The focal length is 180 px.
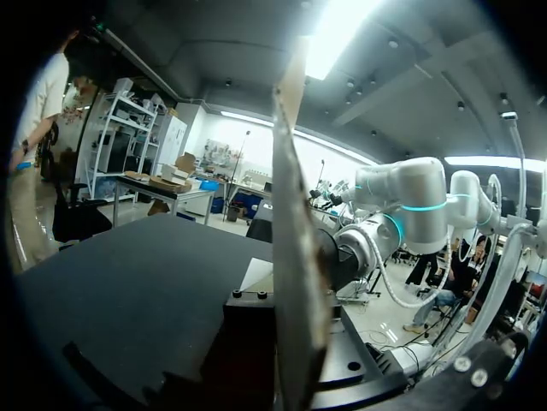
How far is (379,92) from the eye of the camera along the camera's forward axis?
6.780 feet

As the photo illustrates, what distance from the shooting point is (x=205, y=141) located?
14.093 ft

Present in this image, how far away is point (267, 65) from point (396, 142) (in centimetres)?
401.8

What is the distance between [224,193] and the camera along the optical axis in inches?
165.04

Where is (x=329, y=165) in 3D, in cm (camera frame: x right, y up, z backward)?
(134.6, 129.8, -483.2)

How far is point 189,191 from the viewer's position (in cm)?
143.0

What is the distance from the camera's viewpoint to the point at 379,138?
4437mm

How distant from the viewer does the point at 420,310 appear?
4.341ft

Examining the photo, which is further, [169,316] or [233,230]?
[233,230]

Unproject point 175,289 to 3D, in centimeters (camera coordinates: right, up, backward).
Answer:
(-21.2, -15.5, -29.0)

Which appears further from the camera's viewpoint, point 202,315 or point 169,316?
point 202,315

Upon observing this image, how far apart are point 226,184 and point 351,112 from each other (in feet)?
10.710

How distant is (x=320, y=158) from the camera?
4714 millimetres

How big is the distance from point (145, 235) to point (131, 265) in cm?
18.0

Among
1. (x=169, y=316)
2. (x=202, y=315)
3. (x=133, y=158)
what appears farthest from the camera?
(x=133, y=158)

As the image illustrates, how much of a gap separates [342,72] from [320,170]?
105.73 inches

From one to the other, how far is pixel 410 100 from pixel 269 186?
3.770m

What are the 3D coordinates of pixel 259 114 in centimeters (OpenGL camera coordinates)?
(-54.5, 239.6, -394.7)

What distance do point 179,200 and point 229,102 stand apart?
3.702 m

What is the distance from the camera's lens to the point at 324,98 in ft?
11.157

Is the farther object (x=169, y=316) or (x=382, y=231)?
(x=382, y=231)

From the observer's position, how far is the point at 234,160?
14.726ft

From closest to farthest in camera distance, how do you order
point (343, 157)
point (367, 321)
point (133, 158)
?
point (367, 321), point (133, 158), point (343, 157)
